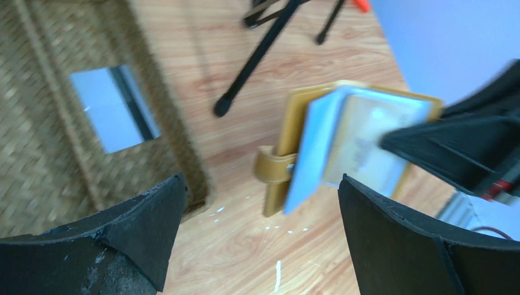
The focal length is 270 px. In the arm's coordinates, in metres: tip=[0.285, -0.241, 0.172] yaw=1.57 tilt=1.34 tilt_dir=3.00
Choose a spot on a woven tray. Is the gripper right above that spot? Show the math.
Woven tray: pixel (67, 37)
Spot straight below the gripper: (182, 218)
Error right in the picture ≈ -0.140 m
Error up in the picture ≈ 0.161 m
Picture right, in the arm's axes = (cos(yaw), sin(yaw)) = (cos(1.57), sin(1.57)) = (0.001, 1.000)
Picture up, in the arm's axes = (-sin(yaw), cos(yaw)) = (-1.000, 0.001)
Move = error right · picture right + error up · picture up = -0.140 · (0.001, 1.000) + 0.161 · (-1.000, 0.001) = (-0.161, -0.140) m
Goal = tip + move = (0.285, -0.241) + (-0.161, -0.140) = (0.124, -0.381) m
Distance to move = √((-0.161)² + (-0.140)²) = 0.213 m
Lined up (within 0.02 m)? 0.213 ≥ 0.02, so no
